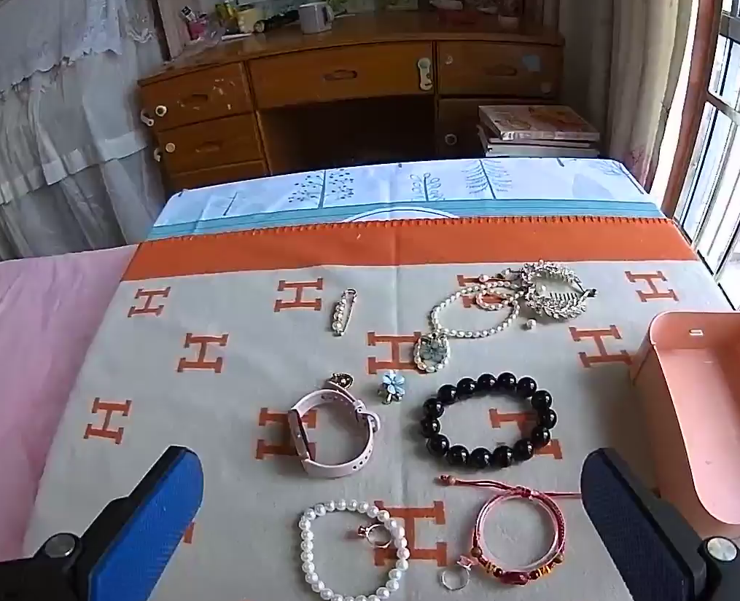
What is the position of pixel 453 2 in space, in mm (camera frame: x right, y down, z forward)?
(267, -1011, 1253)

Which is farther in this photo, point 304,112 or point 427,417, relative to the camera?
point 304,112

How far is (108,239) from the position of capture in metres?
1.319

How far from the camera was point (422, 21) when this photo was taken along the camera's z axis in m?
1.135

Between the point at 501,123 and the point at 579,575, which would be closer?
the point at 579,575

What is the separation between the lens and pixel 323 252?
46.3 centimetres

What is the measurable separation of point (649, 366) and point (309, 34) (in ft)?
4.018

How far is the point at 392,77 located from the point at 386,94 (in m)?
0.050

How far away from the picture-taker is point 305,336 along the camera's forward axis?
0.385 metres

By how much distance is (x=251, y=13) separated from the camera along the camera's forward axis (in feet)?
4.208

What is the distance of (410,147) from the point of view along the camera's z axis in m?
1.373

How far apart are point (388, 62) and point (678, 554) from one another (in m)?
1.185

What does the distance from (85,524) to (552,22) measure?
1.437 meters

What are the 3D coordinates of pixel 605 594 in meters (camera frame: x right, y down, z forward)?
(0.143, 0.178, 0.202)

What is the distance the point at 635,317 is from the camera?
1.168 ft

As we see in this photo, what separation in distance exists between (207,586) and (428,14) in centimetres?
152.8

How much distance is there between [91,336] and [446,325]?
1.805 ft

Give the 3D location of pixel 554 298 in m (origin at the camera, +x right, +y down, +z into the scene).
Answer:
(0.166, -0.003, 0.381)

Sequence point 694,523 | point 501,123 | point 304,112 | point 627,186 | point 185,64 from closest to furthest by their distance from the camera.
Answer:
point 694,523 → point 627,186 → point 501,123 → point 185,64 → point 304,112

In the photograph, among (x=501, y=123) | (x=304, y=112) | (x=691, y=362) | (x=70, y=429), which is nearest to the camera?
(x=691, y=362)

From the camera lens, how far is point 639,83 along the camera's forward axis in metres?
0.636

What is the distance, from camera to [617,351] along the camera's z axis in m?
0.333

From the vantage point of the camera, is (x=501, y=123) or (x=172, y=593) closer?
(x=172, y=593)
